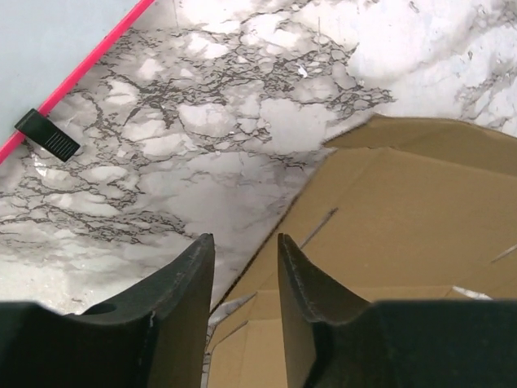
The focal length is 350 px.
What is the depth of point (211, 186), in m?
0.247
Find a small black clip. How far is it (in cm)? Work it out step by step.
Position in the image: (41, 131)
Edge pixels: (23, 117), (73, 154)
Apparent size = √((73 − 23)² + (154 − 117)²) = 62 px
Actual size ≈ 3.0 cm
Distance = focal length × actual size ÷ apparent size = 350 × 3.0 ÷ 62 = 16.9 cm
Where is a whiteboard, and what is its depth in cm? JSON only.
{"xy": [1, 46], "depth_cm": 15.1}
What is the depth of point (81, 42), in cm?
17.9
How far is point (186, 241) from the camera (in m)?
0.244
